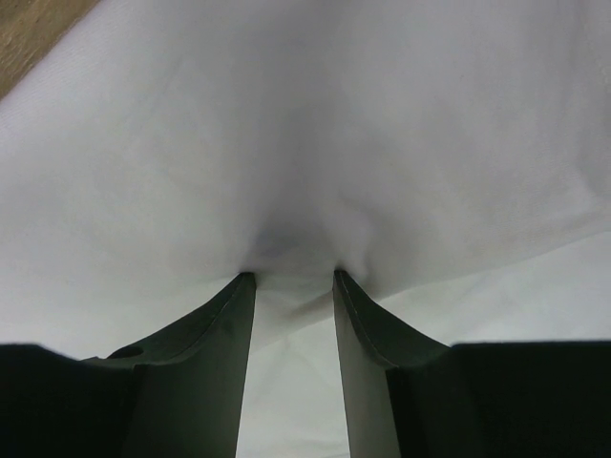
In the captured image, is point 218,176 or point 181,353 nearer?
point 181,353

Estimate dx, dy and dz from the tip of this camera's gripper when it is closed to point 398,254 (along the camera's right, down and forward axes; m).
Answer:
(0.041, -0.011, -0.005)

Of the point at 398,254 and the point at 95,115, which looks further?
the point at 398,254

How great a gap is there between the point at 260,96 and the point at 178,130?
2.7 cm

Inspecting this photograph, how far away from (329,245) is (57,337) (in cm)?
12.7

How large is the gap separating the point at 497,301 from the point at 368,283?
64 mm

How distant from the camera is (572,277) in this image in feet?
0.524

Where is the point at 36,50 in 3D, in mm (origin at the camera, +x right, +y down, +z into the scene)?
(-74, -49, 101)

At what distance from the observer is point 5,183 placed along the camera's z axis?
0.398 feet

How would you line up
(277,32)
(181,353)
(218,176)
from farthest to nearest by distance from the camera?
(218,176) > (277,32) > (181,353)

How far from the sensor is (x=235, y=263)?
0.143m

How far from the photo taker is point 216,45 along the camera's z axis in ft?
0.331

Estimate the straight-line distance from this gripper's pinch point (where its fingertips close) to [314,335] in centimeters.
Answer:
3.4

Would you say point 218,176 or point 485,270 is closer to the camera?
point 218,176

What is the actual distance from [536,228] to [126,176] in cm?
14.9

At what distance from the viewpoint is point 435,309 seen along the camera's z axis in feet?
0.547

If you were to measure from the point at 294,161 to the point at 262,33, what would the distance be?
0.038 meters

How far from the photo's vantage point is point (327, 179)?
12.5cm

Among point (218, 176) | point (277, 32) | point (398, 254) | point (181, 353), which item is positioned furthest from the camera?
point (398, 254)

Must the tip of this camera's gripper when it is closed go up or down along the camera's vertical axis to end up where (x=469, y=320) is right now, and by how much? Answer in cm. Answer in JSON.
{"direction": "down", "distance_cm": 2.2}

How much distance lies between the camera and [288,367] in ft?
0.594

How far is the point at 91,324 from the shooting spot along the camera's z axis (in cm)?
15.9

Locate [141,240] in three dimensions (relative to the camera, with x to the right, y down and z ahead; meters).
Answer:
(-0.060, 0.004, 0.135)

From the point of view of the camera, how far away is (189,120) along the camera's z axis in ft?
0.370

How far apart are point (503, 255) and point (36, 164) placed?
0.560 ft

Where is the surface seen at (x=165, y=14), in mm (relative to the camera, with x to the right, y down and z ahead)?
(-37, -56, 96)

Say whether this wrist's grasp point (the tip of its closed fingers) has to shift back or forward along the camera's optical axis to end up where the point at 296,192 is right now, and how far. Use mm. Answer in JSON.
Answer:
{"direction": "back", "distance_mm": 22}
